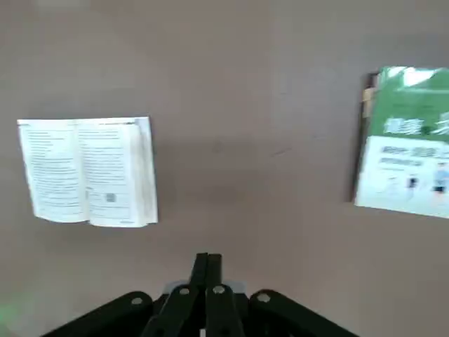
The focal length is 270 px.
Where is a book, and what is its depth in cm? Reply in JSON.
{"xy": [89, 168], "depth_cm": 59.4}
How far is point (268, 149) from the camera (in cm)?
54.2
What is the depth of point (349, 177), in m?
0.521
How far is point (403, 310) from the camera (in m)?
0.551
